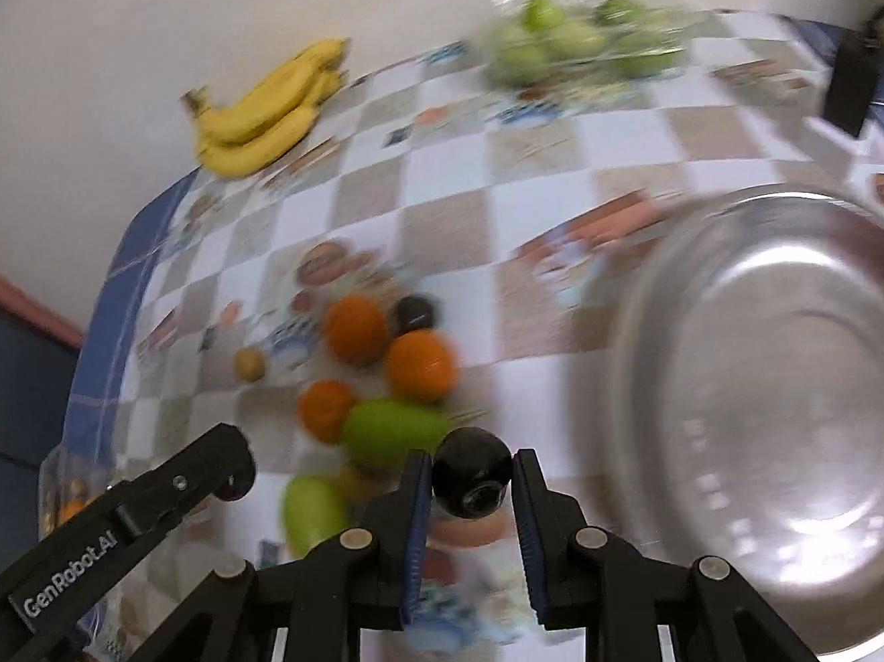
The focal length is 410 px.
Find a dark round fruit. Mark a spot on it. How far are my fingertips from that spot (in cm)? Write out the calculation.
Where the fingertips would meet: pixel (470, 470), depth ≈ 12.9 cm
Dark round fruit: pixel (474, 462), depth ≈ 11.4 cm
Forward = object depth − fingertip depth = 11.4 − 12.9 = -1.5 cm
Right of the fingertips ≈ 0.1 cm
Down from the fingertips ≈ -0.6 cm
Straight-line distance = √(forward² + right² + down²) = √((-1.5)² + 0.1² + (-0.6)²) = 1.6 cm
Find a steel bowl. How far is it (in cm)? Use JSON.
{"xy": [797, 417], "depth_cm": 15.1}
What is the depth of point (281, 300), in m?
0.292
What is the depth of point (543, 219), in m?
0.235
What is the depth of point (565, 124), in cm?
25.8
